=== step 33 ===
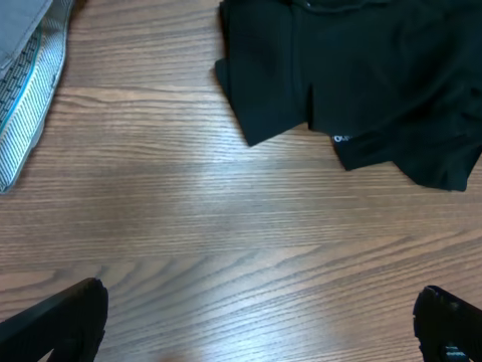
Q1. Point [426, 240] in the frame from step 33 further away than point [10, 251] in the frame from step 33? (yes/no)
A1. yes

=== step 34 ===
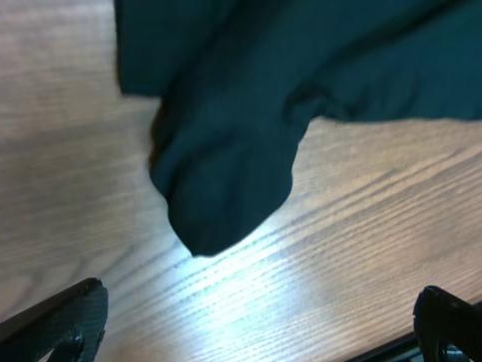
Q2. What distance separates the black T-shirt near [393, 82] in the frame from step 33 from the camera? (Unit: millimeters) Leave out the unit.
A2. 341

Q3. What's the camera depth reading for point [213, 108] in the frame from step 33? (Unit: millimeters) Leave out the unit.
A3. 315

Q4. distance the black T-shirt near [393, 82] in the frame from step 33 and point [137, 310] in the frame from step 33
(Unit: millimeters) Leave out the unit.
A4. 350

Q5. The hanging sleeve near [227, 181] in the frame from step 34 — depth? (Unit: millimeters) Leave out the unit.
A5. 242

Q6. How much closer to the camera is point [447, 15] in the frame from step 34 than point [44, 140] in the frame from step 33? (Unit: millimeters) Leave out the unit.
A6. 49

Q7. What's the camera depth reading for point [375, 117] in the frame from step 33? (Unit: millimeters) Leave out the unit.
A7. 339

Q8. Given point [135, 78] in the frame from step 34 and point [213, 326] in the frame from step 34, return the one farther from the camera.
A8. point [213, 326] in the frame from step 34

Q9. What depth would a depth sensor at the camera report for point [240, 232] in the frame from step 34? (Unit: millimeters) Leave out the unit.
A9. 258

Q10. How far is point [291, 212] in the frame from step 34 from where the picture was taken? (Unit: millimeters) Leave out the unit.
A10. 269

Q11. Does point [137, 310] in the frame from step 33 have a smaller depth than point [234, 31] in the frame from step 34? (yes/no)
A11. no

